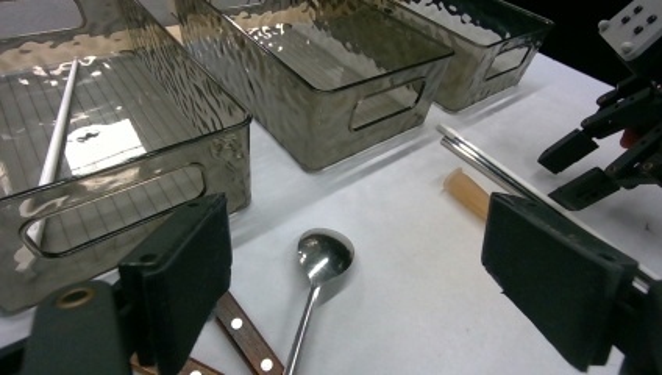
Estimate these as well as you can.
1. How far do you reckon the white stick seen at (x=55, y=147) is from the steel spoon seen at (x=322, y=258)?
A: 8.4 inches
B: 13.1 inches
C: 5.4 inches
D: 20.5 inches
A
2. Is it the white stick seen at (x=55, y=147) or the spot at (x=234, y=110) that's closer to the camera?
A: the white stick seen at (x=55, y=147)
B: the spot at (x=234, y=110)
B
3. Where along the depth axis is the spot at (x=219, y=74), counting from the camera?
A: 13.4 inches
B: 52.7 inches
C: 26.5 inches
A
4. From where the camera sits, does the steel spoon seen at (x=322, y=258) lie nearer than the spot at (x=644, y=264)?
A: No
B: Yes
B
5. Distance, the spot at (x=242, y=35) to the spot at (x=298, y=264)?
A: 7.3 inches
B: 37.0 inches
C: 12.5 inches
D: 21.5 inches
A
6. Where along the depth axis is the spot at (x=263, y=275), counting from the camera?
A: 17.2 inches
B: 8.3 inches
B
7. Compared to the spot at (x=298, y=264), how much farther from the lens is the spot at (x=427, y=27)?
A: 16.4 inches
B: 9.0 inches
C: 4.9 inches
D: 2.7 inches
C
